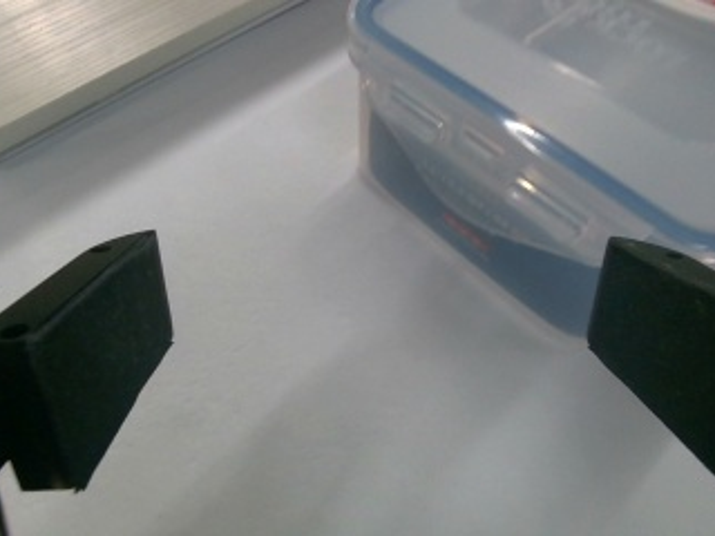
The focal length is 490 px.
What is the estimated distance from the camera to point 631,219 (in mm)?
103

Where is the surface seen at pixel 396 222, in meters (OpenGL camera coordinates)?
(0.015, 0.017, -0.184)

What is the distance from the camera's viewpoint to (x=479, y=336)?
0.162 metres

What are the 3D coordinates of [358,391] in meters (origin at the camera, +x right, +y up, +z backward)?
(0.000, -0.039, -0.151)

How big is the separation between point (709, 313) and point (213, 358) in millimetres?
130

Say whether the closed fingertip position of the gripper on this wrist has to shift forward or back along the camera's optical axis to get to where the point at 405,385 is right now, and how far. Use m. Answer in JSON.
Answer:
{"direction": "forward", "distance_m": 0.041}

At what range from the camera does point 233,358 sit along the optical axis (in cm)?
15.5

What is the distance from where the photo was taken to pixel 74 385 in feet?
0.227

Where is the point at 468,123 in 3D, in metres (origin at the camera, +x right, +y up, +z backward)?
(0.027, 0.036, -0.121)

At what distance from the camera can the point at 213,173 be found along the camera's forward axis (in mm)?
194

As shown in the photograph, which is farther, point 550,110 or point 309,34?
point 309,34

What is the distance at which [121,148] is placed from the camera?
7.81 inches

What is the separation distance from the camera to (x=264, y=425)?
0.474 feet

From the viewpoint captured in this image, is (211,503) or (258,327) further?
(258,327)

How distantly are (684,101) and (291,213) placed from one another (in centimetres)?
18.7

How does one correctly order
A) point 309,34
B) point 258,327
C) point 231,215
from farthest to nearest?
point 309,34, point 231,215, point 258,327

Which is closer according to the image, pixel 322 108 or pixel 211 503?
pixel 211 503

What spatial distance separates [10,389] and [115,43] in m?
0.199

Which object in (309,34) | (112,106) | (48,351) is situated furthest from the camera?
(309,34)

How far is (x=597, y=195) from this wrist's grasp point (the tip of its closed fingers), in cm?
5.2

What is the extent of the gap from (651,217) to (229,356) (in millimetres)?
121

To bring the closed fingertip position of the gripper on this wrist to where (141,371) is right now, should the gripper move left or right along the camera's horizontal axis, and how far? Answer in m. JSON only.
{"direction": "left", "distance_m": 0.048}

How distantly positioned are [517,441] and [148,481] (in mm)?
107

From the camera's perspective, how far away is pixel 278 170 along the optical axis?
19.5 cm

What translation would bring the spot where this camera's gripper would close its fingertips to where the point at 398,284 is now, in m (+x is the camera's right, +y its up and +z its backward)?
(0.007, -0.004, -0.059)

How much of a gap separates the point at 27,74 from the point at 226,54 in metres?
0.085

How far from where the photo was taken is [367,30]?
0.135 metres
